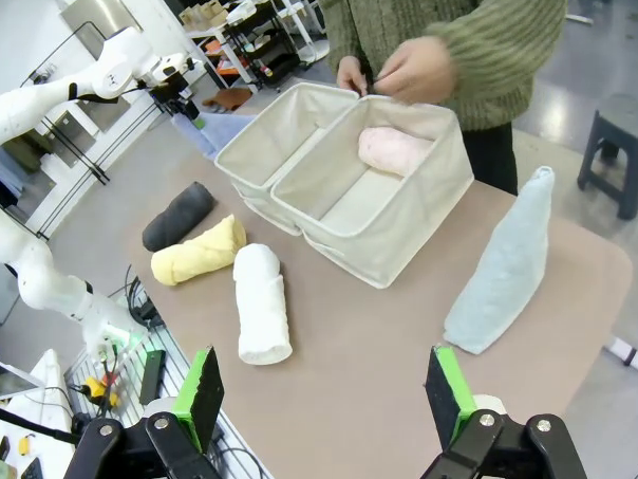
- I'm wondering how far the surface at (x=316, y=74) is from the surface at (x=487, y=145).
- That's roughly 101.4 in.
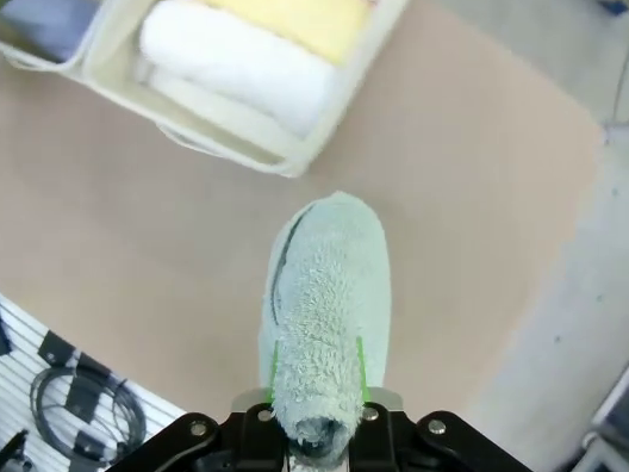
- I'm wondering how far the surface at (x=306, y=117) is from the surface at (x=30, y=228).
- That's roughly 15.3 in.
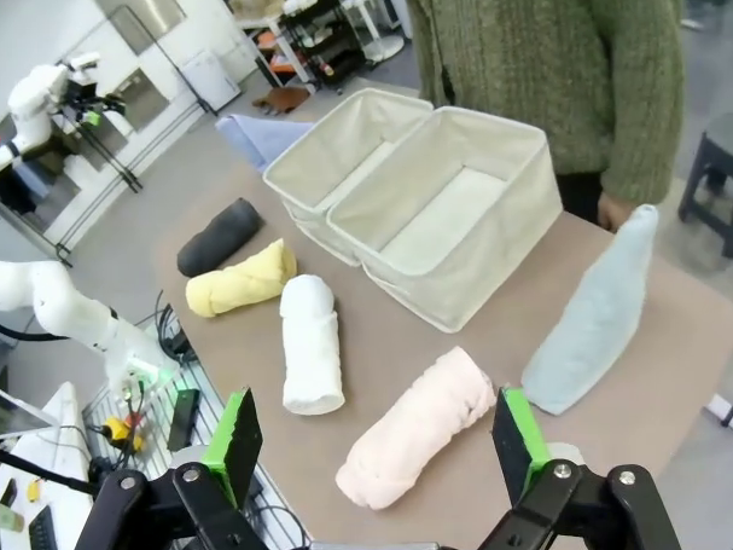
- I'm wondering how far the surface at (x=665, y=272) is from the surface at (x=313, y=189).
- That's roughly 25.9 in.
